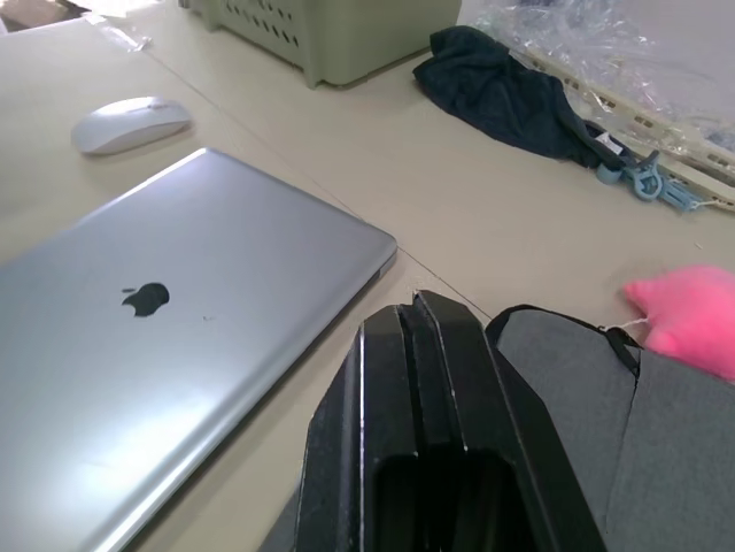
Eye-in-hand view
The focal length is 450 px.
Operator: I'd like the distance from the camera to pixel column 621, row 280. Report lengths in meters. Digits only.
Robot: 0.376
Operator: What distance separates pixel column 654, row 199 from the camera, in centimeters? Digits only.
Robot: 44.2
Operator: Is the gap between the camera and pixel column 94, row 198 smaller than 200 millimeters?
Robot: No
